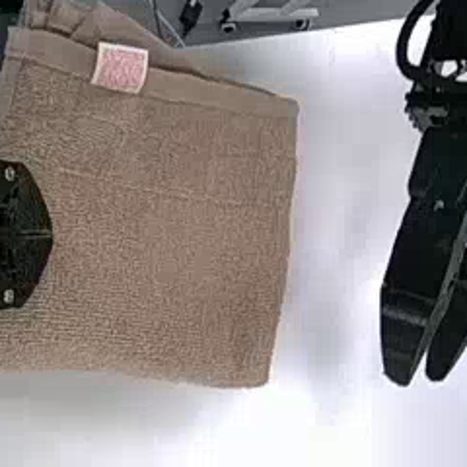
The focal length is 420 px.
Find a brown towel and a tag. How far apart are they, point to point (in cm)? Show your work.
Brown towel: pixel (162, 164), depth ~ 25.4 cm
Tag: pixel (121, 65), depth ~ 24.1 cm
Offset across the image ~ 6.0 cm
Depth offset = 25.4 - 24.1 = 1.3 cm
Straight-line distance = sqrt(offset across the image**2 + depth offset**2) = sqrt(6.0**2 + 1.3**2) = 6.1 cm
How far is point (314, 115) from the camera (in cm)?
38.3
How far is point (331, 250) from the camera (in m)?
0.371
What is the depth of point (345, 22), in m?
1.946
